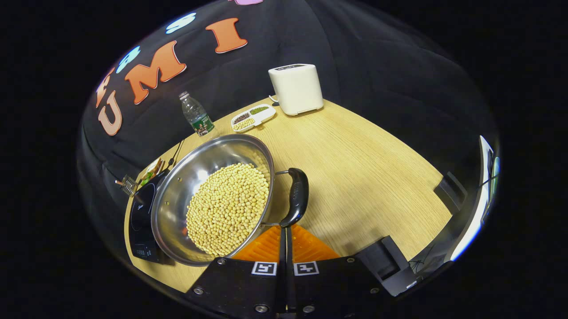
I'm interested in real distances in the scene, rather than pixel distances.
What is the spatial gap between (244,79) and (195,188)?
1.957ft

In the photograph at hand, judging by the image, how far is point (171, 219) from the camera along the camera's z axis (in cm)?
19.8

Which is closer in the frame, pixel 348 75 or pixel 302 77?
pixel 302 77

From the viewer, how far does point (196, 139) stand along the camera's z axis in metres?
0.500

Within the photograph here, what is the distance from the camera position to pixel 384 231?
124 millimetres

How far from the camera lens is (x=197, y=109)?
1.009 feet

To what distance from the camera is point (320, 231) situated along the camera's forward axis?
6.12 inches

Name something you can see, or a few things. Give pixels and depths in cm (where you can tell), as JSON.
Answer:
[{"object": "wooden table", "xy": [355, 168], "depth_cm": 20.9}, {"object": "induction cooktop", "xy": [143, 217]}, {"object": "steel pot", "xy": [212, 197], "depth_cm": 24.1}, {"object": "water bottle", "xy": [195, 115]}]

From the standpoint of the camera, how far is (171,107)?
0.482 m

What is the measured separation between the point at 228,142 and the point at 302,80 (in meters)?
0.242

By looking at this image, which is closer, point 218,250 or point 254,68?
point 218,250

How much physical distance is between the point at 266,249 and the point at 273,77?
0.396m

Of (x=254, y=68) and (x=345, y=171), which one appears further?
(x=254, y=68)

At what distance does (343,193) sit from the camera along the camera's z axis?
18.5 centimetres

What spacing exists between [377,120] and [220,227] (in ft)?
2.654

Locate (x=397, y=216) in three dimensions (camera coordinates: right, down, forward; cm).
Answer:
(15.1, 8.1, 13.1)

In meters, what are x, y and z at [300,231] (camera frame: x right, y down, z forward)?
(0.014, 0.070, 0.114)

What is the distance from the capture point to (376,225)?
0.441 ft
